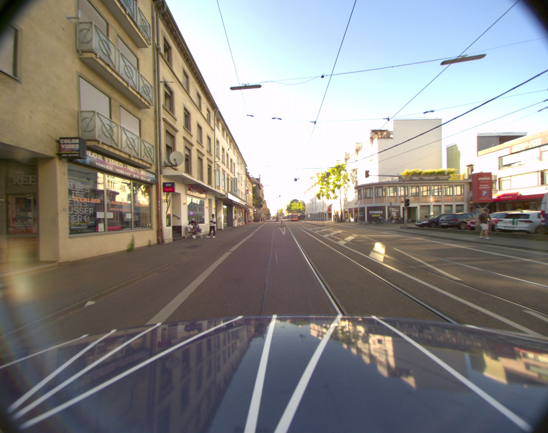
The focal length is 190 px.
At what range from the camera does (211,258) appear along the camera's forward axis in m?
8.29

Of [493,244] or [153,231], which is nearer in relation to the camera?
[493,244]

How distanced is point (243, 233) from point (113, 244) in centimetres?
1363

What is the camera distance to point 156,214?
10156 mm

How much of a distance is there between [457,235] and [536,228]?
3974 millimetres

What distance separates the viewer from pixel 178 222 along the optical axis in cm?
1296

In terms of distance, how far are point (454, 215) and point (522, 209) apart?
493 cm

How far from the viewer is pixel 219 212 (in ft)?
76.1

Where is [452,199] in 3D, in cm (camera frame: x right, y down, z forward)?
(2769, -292, 2996)

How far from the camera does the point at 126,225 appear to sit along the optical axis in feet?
28.6

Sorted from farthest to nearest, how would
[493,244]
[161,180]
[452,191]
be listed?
[452,191]
[161,180]
[493,244]

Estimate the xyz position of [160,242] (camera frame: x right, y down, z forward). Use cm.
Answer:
(-614, 129, 1036)

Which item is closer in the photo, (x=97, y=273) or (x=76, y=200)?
(x=97, y=273)

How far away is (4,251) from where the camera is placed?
218 inches

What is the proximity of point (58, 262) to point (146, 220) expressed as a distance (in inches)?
176

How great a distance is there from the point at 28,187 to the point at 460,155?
4864cm

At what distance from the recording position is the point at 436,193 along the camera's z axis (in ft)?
98.3

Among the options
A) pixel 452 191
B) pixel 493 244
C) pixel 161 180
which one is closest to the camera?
pixel 493 244

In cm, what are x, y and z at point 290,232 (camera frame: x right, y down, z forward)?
(119, 108, 1509)

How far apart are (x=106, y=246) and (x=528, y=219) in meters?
21.1

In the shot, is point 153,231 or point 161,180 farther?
point 161,180

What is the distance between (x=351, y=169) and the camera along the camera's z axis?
46.8 meters

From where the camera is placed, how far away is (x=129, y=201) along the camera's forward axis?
29.1 feet
